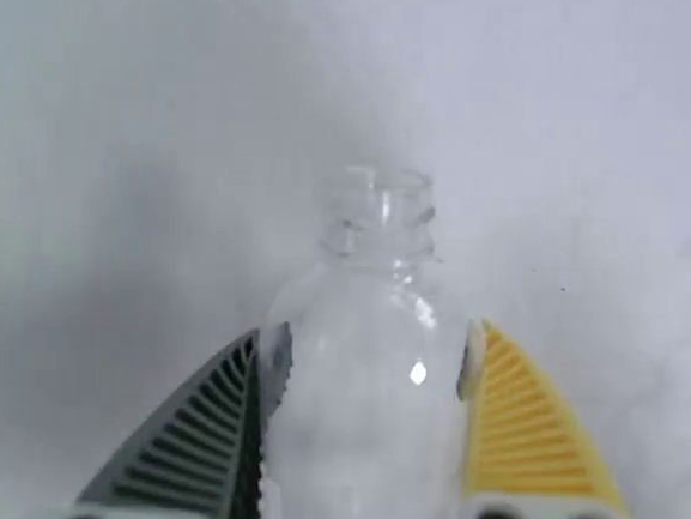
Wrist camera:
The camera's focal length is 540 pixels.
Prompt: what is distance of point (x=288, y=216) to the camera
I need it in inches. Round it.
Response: 7 inches

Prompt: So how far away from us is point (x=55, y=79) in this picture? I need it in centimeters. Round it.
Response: 18 centimeters

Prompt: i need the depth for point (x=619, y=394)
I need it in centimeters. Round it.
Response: 17 centimeters

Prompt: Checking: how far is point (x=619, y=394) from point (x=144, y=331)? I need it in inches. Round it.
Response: 6 inches

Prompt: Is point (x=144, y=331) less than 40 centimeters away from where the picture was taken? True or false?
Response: True

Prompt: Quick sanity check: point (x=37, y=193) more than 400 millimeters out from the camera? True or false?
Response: False

